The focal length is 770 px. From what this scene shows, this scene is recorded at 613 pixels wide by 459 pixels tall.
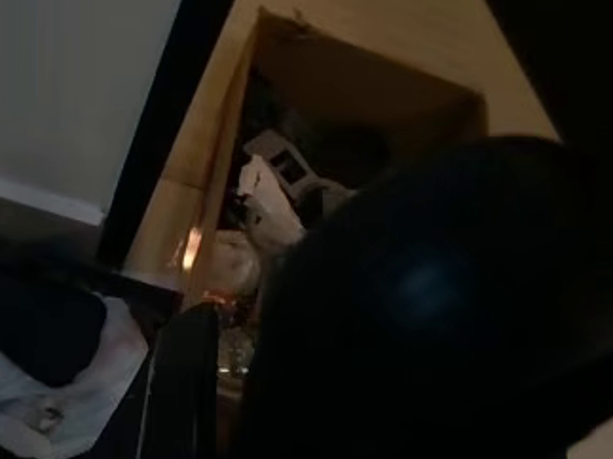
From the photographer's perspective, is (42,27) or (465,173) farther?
(42,27)

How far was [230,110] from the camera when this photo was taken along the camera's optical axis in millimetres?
744

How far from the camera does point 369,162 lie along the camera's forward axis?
91.5cm

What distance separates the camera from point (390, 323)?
0.079 m

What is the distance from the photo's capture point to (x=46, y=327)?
672 millimetres

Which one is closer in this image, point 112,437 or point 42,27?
point 112,437

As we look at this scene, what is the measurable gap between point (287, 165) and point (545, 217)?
0.721m

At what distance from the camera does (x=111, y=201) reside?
68.6 centimetres

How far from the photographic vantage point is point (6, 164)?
651 millimetres

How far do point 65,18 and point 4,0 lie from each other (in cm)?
4.2

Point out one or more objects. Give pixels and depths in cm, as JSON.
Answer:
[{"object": "dark rounded mass", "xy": [441, 370], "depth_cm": 7.7}]

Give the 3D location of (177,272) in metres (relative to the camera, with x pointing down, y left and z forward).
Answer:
(0.045, 0.137, 0.796)

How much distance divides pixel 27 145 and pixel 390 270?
1.976ft

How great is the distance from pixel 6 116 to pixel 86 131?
66 mm

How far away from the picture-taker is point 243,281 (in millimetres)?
725

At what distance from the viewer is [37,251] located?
0.732m

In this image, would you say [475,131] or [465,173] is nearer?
[465,173]

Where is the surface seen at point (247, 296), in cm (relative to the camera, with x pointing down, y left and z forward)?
(6.4, 5.7, 72.6)
